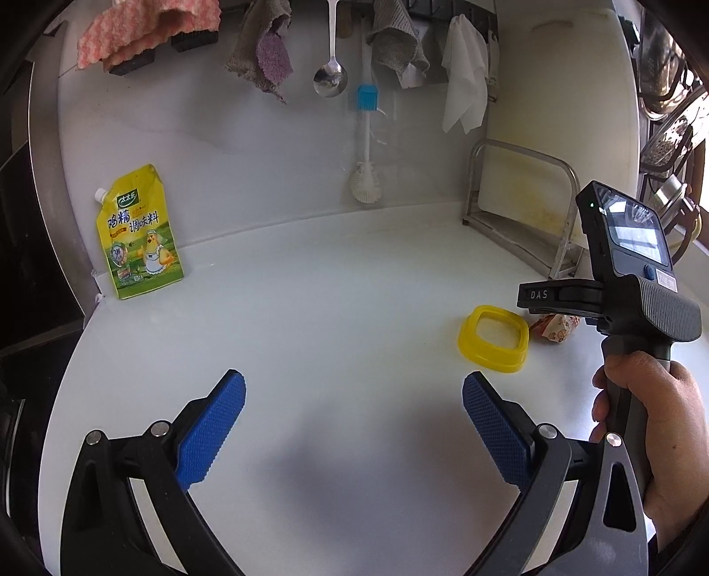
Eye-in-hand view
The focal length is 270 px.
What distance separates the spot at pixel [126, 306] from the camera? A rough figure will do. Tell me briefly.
That's 293 mm.
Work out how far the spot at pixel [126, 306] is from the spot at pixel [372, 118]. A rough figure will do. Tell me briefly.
I get 452 mm.
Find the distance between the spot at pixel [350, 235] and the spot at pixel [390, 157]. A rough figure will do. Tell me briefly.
approx 140 mm
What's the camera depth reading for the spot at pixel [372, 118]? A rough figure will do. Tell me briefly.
Looks like 331 mm.
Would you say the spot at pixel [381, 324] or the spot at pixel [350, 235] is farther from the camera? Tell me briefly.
The spot at pixel [350, 235] is further.
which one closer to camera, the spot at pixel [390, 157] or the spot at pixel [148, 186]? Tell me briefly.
The spot at pixel [148, 186].
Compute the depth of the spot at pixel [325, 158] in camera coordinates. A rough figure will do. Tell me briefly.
The depth is 350 mm.
